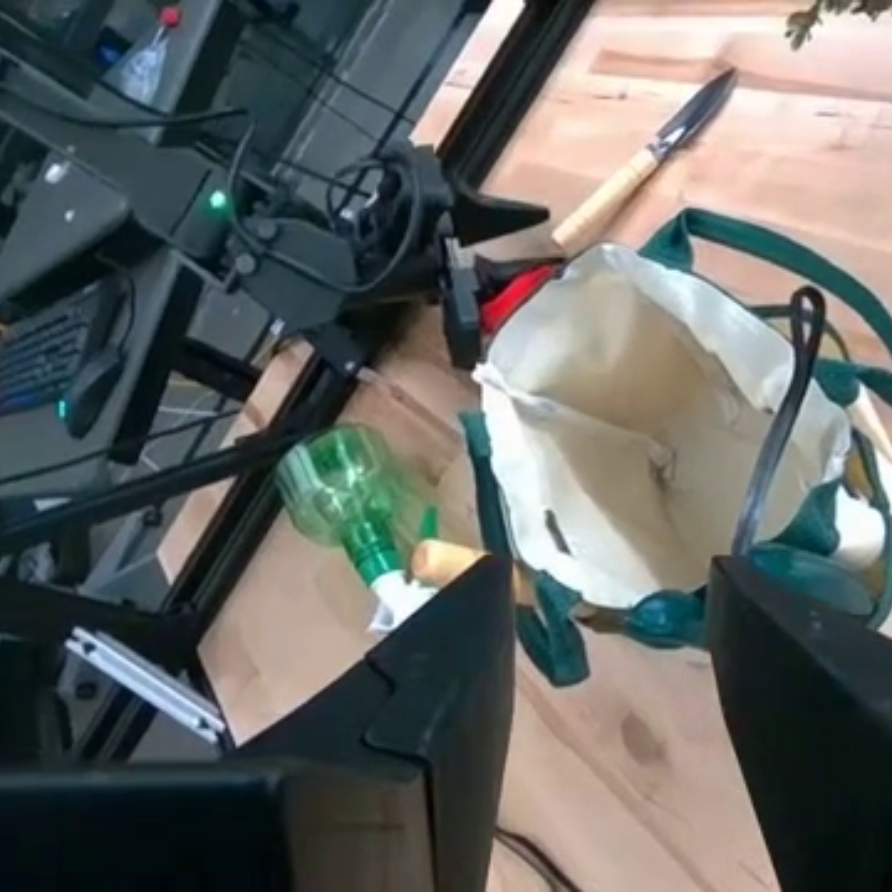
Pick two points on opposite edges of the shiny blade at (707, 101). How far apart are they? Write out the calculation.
Physical span ≈ 8.2 cm
Edges: (655, 154), (737, 72)
Span in pixels = √((737 - 655)² + (154 - 72)²) = 116 px
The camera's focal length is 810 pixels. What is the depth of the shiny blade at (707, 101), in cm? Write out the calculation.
Distance from the camera = focal length · physical span / span in pixels = 810 · 8.2 / 116 = 57.3 cm
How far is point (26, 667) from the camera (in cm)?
303.4
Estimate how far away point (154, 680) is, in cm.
69.5
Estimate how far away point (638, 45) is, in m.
0.67
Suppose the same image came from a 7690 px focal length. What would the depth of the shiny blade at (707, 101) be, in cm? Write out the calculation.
Distance from the camera = focal length · physical span / span in pixels = 7690 · 8.2 / 116 = 543.6 cm
